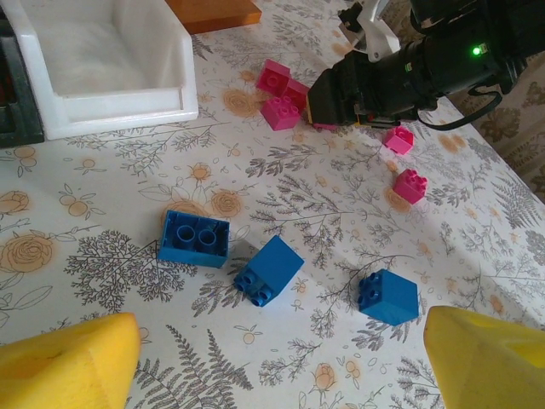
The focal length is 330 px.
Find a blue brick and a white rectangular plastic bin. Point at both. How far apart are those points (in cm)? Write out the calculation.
Blue brick: at (196, 240), depth ≈ 24.6 cm
White rectangular plastic bin: at (111, 67), depth ≈ 32.4 cm
Gap across the image ≈ 19.2 cm
Depth gap = 32.4 - 24.6 = 7.8 cm
Distance = √(gap across the image² + depth gap²) = √(19.2² + 7.8²) = 20.7 cm
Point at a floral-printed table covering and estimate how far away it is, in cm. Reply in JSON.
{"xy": [86, 200], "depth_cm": 24.6}
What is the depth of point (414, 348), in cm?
29.6
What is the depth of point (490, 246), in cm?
43.6
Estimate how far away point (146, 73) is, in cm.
33.1
